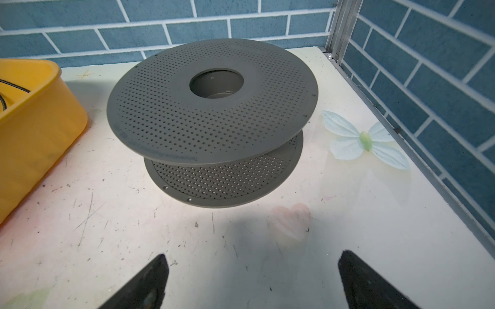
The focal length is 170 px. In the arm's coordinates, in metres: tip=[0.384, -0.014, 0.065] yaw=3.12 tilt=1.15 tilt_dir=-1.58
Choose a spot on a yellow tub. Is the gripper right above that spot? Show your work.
Yellow tub: pixel (50, 120)
Where the gripper would land: (251, 277)
Gap right in the image ≈ -0.214 m
Gap up in the image ≈ 0.130 m
Image right, in the arm's axes = (cos(yaw), sin(yaw)) = (cos(3.12), sin(3.12)) = (-1.000, 0.022)
Image up, in the arm's axes = (-sin(yaw), cos(yaw)) = (-0.022, -1.000)
Move = gap right × image right + gap up × image up = -0.214 × (-1.000, 0.022) + 0.130 × (-0.022, -1.000) = (0.211, -0.135) m
New position = tip + move = (0.384, -0.014) + (0.211, -0.135) = (0.595, -0.149) m
Length of the move = √(0.211² + (-0.135)²) = 0.250 m
Lined up (within 0.02 m)? 0.250 ≥ 0.02, so no
